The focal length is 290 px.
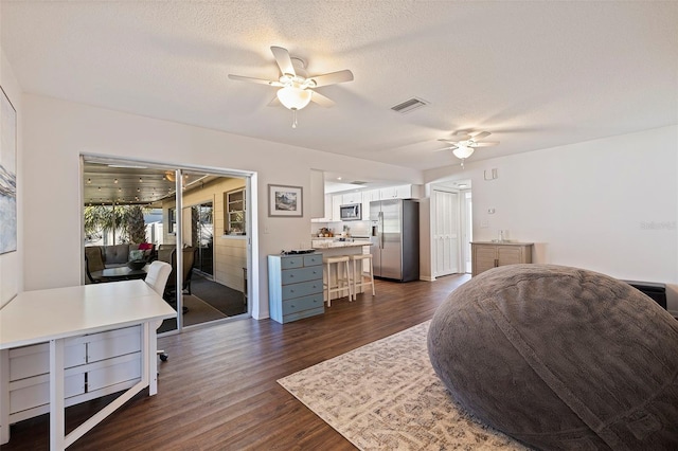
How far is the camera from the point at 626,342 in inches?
57.2

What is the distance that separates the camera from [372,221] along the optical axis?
24.0ft

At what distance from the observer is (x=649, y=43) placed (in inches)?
83.2

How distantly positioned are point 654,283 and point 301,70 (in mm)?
5397

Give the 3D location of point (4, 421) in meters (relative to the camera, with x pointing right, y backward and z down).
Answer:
(-2.04, -1.75, 1.20)

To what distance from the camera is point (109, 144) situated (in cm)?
310

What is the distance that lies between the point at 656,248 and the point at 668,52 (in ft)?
10.3

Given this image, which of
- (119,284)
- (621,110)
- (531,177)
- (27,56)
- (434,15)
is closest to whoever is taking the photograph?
(434,15)

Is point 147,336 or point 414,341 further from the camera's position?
point 414,341

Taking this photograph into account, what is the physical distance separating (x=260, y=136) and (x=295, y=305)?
8.03ft

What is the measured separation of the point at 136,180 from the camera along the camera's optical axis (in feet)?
11.5

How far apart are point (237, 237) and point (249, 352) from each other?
1.90 meters

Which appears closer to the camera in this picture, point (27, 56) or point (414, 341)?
point (27, 56)

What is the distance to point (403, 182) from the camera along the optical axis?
21.9 feet

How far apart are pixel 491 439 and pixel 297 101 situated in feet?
8.79

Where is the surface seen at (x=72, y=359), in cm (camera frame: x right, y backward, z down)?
(-186, -201, 93)

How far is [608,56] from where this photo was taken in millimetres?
2262

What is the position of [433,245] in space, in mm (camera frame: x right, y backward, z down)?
(2260, -6855, 467)

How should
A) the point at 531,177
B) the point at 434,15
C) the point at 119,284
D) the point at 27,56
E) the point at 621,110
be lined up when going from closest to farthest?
the point at 434,15
the point at 27,56
the point at 119,284
the point at 621,110
the point at 531,177

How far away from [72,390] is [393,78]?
3.43 metres

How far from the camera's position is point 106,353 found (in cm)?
213

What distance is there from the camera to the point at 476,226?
19.6 feet
